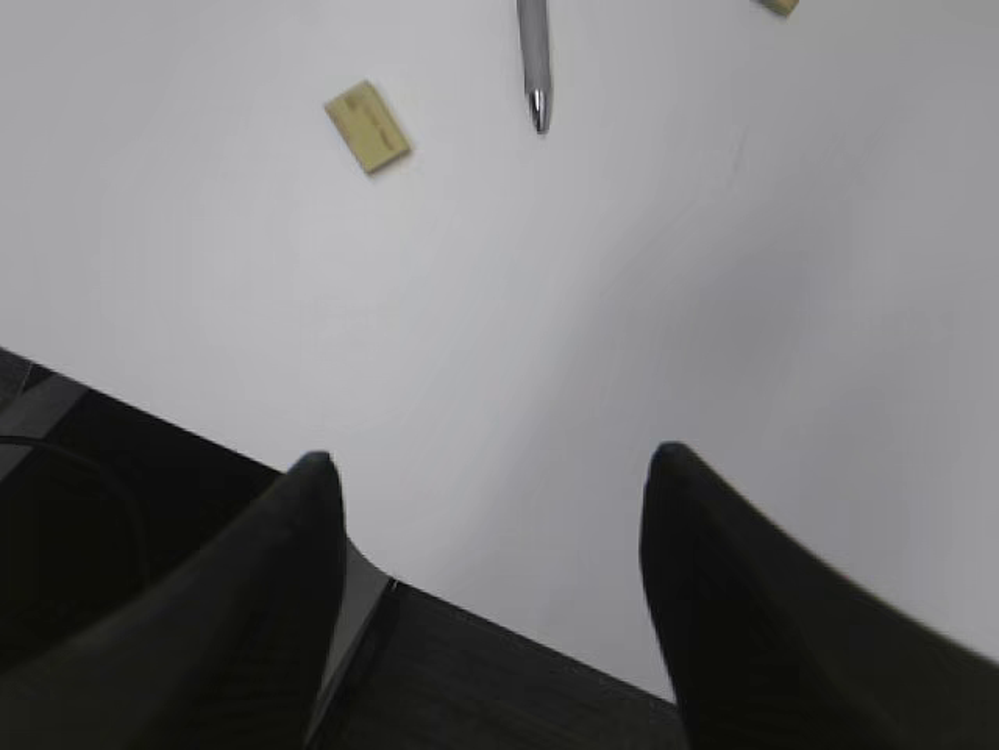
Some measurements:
<question>Left or right of the claw is the eraser seen at (359,113)?</question>
<answer>left</answer>
<question>Is the fingertip distance to the pen shorter than 10 cm? Answer yes or no.</question>
<answer>No</answer>
<question>For this image, determine the depth of the eraser seen at (359,113). (Unit: cm) Number only.</question>
<answer>30.7</answer>
<question>Does the robot need to move its hand up or down, as its camera sees things, to point at the eraser seen at (359,113)?</question>
<answer>up</answer>
